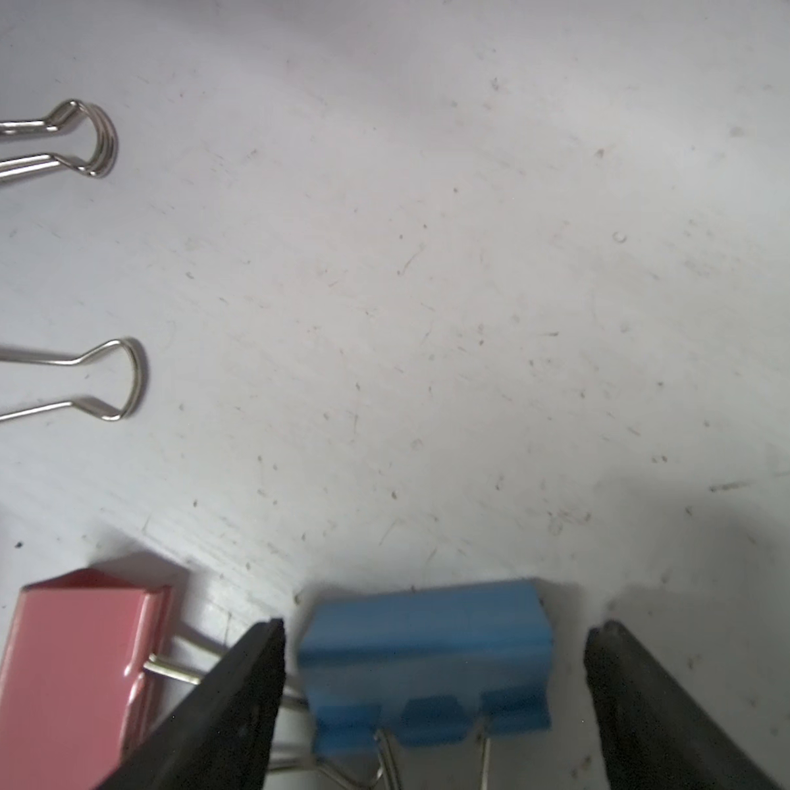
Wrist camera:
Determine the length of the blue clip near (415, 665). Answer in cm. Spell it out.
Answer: five centimetres
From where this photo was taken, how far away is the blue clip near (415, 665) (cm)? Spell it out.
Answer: nine centimetres
